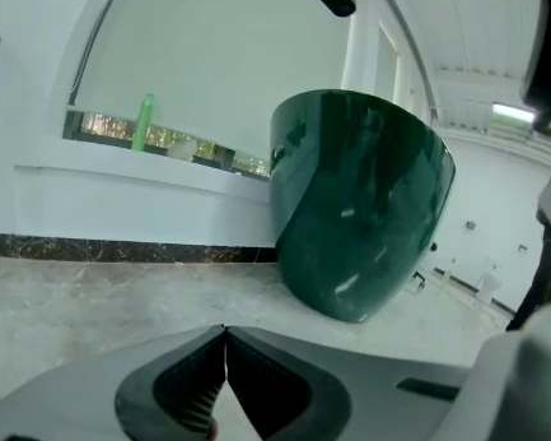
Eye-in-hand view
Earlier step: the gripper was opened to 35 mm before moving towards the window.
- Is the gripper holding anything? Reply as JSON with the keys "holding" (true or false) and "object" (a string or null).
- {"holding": false, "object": null}
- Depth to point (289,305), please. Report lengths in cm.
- roughly 74.9 cm
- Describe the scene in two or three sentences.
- The camera looks across a pale, marbled floor in a room with white walls and a window covered by a blind. A big, glossy, rounded object stands near the wall, and a slim item sits upright on the window ledge. Part of the gripper shows along the bottom edge, and a lit ceiling lamp is visible on the right.
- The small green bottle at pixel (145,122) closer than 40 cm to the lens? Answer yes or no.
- no
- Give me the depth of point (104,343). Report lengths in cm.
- roughly 27.4 cm
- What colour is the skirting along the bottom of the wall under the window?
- Dark brown or black
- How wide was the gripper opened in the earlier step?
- The gripper was opened to 35 mm.
